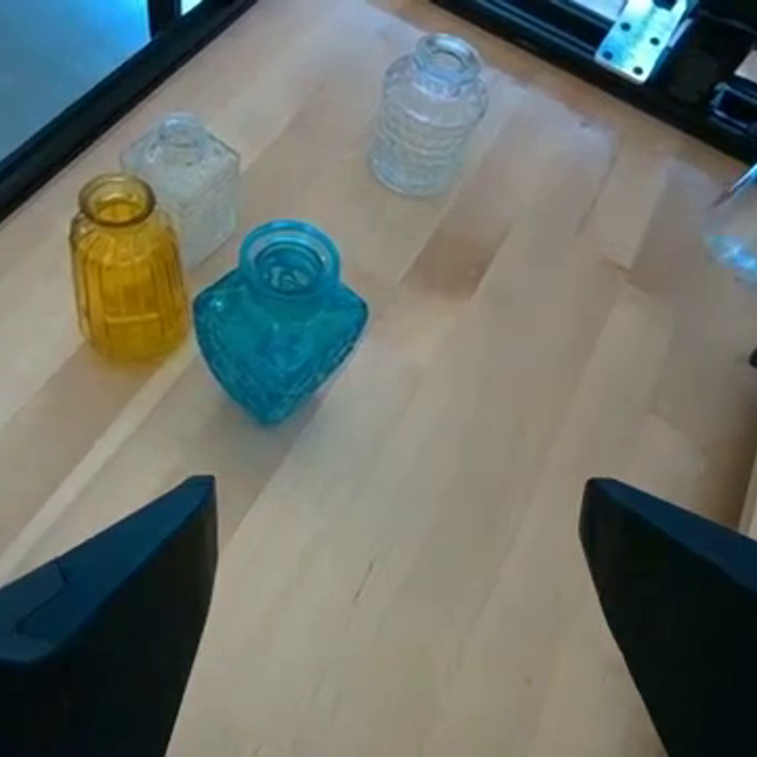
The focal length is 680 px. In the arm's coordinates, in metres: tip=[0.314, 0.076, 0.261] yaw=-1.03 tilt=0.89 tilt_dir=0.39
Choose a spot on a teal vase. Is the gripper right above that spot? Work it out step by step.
Teal vase: at (278, 316)
Spot straight below the gripper: (259, 692)
Error right in the picture: about -0.009 m (measured parallel to the ground, though from here the point appears right of the landing spot)
Error up in the picture: about 0.154 m
Picture right, in the arm's axes = (cos(yaw), sin(yaw)) = (cos(-1.03), sin(-1.03)) = (0.515, -0.857)
Picture up, in the arm's axes = (-sin(yaw), cos(yaw)) = (0.857, 0.515)
Move = error right * picture right + error up * picture up = -0.009 * (0.515, -0.857) + 0.154 * (0.857, 0.515) = (0.127, 0.087) m
New position = tip + move = (0.314, 0.076) + (0.127, 0.087) = (0.441, 0.163) m
Distance to move = sqrt(0.127^2 + 0.087^2) = 0.154 m
Lined up (within 0.02 m)? 0.154 >= 0.02, so no
